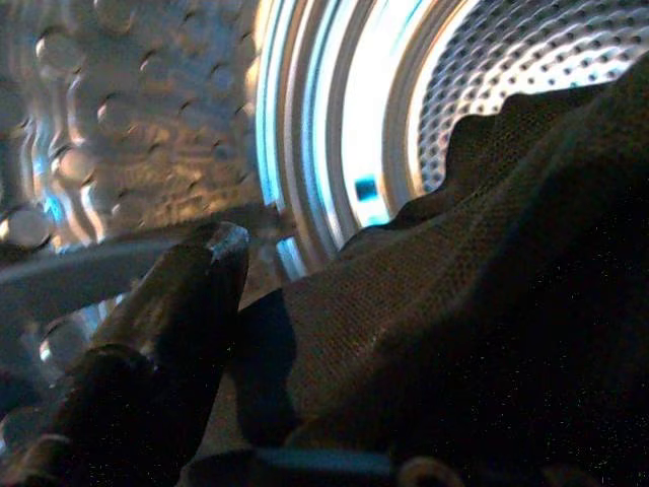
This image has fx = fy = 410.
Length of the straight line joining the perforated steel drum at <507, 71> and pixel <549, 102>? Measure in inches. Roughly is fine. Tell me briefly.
About 14 inches, straight-line.
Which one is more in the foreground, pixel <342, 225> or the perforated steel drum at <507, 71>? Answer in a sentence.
The perforated steel drum at <507, 71> is nearer the lens.
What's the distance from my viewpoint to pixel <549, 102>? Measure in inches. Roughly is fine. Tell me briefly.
3 inches, roughly.
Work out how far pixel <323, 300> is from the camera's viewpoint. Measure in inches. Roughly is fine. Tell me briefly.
Roughly 3 inches.
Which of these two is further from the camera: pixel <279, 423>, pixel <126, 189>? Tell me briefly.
Pixel <126, 189>, I'd say.
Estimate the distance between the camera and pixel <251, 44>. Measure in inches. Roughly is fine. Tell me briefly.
Somewhere near 15 inches.
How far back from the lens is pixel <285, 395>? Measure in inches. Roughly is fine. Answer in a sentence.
Its depth is about 3 inches.
